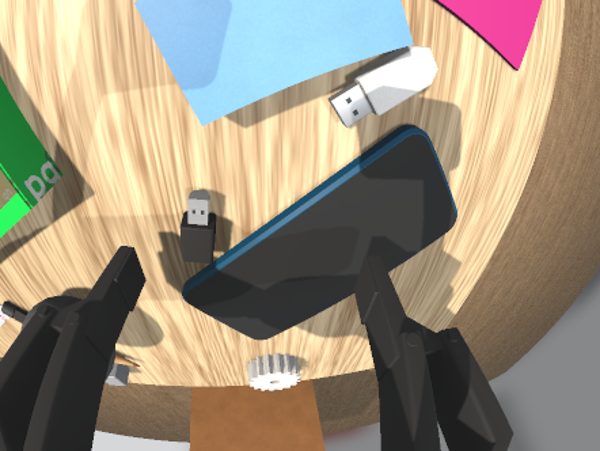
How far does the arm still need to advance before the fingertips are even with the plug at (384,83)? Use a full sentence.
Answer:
For the fingertips to be even with the plug at (384,83), the arm must advance 0.020 metres.
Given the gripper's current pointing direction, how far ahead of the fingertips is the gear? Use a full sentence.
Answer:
Looking down the gripper's axis, the fingertips are behind the gear by 0.014 metres.
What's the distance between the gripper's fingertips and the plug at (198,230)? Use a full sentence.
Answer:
From the fingertips, the distance to the plug at (198,230) comes to 0.025 metres.
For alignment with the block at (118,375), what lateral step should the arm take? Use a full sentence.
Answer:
Measured left/right from the fingertips, the block at (118,375) sits 0.115 metres to the left.
